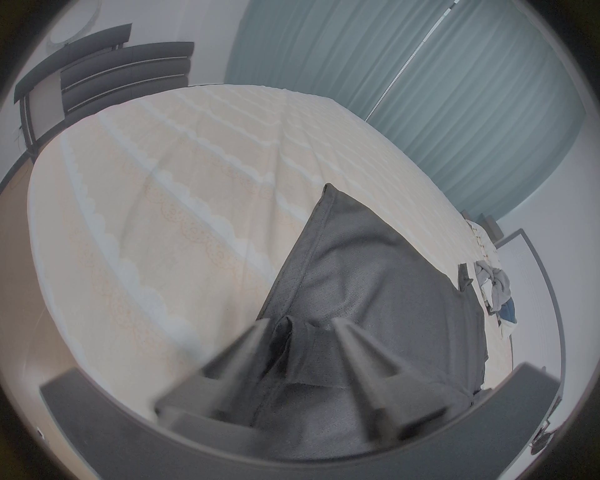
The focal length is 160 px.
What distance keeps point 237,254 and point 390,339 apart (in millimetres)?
166

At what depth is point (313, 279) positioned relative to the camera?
133 mm

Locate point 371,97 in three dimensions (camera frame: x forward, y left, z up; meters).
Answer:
(0.998, -0.607, 1.181)

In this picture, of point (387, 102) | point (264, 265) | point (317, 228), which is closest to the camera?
point (264, 265)

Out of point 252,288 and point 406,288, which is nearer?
point 252,288

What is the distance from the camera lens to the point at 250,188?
0.162 m

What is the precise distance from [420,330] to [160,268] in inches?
10.81

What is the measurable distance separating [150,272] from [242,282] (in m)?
0.067

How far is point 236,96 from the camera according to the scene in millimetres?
303

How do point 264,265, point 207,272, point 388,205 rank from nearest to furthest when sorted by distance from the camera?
1. point 207,272
2. point 264,265
3. point 388,205

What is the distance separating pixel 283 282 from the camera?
0.401ft

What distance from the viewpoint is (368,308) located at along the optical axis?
0.461 feet

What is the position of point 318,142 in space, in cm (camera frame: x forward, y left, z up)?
(30.9, -4.3, 20.4)

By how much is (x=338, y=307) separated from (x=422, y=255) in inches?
8.50

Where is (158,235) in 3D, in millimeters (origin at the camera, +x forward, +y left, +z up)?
(100, 107, 4)

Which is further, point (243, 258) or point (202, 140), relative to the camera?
point (202, 140)

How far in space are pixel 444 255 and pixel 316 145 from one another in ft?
1.311

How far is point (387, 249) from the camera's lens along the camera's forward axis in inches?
7.82

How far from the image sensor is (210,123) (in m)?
0.201

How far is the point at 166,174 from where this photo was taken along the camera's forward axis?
0.127m

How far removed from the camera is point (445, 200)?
2.733 feet

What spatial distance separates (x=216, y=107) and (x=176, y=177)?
0.227m

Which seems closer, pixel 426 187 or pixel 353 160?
pixel 353 160
